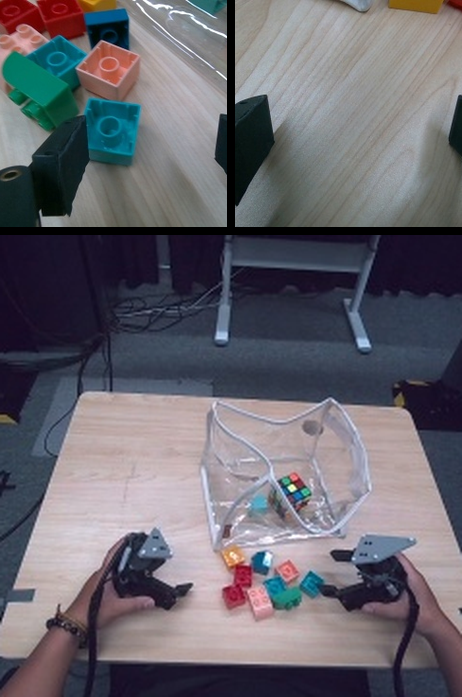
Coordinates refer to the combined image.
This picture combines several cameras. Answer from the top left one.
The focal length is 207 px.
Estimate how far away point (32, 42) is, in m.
0.147
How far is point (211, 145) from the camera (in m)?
0.135
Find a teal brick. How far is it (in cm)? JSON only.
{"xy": [112, 129], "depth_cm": 12.3}
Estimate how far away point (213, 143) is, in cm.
13.6
